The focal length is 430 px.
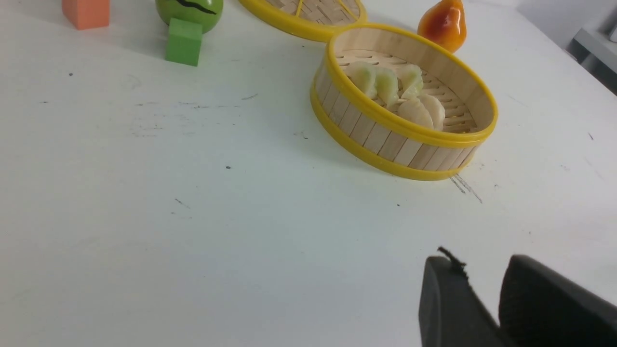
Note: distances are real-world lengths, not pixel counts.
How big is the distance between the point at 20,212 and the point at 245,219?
0.542 ft

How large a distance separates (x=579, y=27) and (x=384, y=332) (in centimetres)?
117.9

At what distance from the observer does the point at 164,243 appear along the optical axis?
1.105 feet

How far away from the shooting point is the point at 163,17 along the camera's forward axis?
19.91 inches

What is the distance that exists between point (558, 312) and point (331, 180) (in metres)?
0.359

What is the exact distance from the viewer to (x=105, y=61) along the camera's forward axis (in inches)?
17.99

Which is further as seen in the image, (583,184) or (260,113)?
(583,184)

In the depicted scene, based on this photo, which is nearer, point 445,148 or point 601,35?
point 445,148

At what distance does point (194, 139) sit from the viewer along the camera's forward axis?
424 mm

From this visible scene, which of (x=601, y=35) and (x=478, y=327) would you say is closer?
(x=478, y=327)

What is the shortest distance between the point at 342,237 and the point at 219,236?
0.113 m

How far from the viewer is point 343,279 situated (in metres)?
0.369

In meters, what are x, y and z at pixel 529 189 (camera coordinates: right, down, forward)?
(0.278, 0.013, 0.558)

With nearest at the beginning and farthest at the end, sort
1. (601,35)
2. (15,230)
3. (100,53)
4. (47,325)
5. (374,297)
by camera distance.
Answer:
(47,325)
(15,230)
(374,297)
(100,53)
(601,35)

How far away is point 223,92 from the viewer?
487 mm

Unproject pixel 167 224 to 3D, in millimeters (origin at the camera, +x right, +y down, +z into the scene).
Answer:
(-115, 36, 349)

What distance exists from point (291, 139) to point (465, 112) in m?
0.251

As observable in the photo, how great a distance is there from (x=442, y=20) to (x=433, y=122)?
261mm

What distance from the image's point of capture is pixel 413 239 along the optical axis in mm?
429

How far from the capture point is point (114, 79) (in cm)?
44.3

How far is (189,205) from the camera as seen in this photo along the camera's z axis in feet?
1.210

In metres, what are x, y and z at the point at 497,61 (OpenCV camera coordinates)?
(0.347, -0.218, 0.816)

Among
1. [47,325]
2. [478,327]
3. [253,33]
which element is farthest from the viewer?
[253,33]
